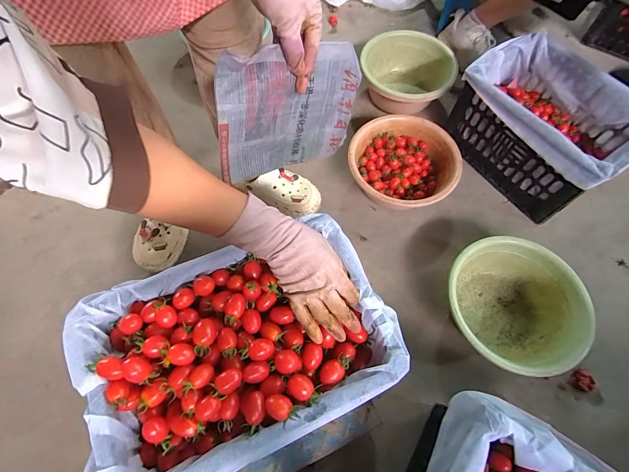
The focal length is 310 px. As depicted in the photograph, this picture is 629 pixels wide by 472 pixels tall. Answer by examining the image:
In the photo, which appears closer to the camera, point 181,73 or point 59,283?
point 59,283

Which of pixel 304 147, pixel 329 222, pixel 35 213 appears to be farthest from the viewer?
pixel 35 213

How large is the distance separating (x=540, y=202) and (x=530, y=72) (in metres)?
0.367

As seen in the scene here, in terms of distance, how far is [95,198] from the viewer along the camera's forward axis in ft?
0.838

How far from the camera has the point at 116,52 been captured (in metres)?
0.477

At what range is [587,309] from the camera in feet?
1.968

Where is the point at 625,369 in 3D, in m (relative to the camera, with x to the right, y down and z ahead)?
(0.677, 0.291, 0.684)

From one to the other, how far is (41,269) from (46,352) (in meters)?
0.199

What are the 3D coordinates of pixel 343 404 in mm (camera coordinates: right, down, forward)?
(34, 199, 372)

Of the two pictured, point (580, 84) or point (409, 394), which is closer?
point (409, 394)

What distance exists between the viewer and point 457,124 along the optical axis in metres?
0.850

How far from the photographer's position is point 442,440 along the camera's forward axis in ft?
1.574

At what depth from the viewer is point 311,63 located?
0.401 metres

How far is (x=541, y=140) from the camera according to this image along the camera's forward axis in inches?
25.95

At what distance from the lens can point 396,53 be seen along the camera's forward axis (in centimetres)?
100.0

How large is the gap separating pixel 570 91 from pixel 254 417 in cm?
101.0

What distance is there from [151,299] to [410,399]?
0.517 metres

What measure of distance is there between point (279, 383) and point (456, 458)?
0.918ft

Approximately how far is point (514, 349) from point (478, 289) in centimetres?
13.8

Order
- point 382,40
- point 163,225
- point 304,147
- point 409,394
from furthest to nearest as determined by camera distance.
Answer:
point 382,40
point 163,225
point 409,394
point 304,147

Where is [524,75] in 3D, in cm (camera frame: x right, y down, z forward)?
(57.0, -43.5, 85.4)

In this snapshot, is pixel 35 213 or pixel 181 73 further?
pixel 181 73

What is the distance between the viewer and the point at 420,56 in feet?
3.221
